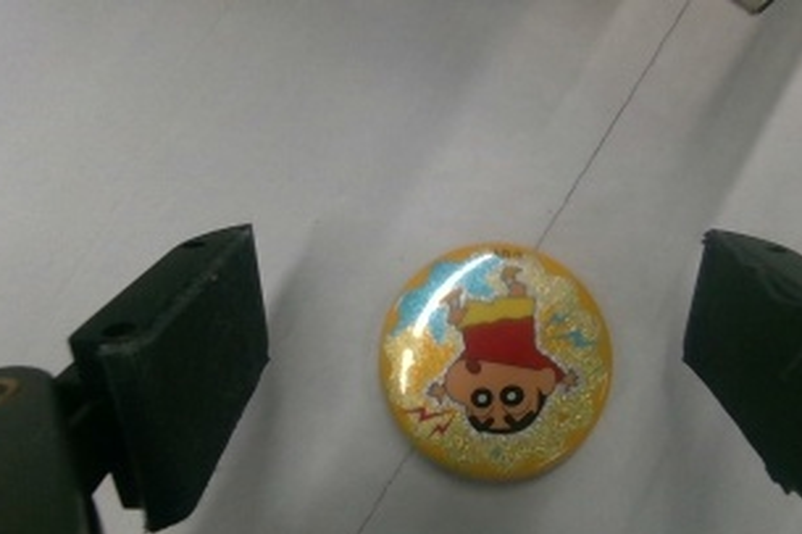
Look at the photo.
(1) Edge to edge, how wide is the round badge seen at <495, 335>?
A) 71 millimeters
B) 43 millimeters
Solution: B
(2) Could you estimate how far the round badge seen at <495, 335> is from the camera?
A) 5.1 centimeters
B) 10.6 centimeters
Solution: B
